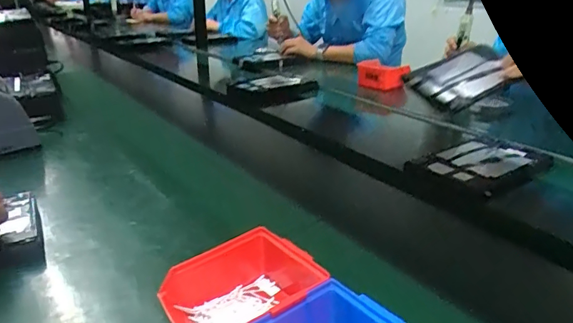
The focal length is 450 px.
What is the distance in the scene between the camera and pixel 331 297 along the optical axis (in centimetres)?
41.7

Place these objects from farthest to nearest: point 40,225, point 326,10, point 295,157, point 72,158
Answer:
point 326,10
point 295,157
point 72,158
point 40,225

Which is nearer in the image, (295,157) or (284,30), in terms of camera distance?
(295,157)

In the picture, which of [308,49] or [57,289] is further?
[308,49]

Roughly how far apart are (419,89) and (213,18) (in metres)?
1.325

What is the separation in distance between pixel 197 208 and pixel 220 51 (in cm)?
150.2

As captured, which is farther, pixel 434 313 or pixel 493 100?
pixel 493 100

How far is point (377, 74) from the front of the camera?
1288 millimetres

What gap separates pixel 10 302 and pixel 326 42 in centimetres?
149.4

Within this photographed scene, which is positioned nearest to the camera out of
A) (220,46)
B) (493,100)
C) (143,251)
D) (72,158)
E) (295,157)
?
(143,251)

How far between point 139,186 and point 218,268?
341 mm

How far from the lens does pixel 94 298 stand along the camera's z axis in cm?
50.8

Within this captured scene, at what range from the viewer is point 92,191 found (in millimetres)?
758

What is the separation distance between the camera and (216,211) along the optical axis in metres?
0.640

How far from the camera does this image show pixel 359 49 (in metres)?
1.560

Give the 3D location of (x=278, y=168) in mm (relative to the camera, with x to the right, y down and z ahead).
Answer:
(-26, 22, 1397)

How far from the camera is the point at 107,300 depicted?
1.646 feet

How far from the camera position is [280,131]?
1.272 m

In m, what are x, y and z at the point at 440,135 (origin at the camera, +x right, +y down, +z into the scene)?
(0.408, -0.069, 1.190)

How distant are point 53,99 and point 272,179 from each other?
0.657m

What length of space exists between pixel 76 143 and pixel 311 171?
68.8cm

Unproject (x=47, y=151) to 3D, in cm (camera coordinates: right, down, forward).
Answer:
(-48.1, -2.1, 90.4)

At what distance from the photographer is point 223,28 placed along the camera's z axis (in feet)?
6.993
